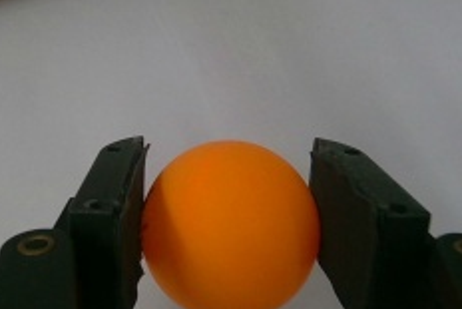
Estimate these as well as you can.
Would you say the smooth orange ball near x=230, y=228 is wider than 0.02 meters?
yes
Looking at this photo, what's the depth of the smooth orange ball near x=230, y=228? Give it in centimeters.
8.1
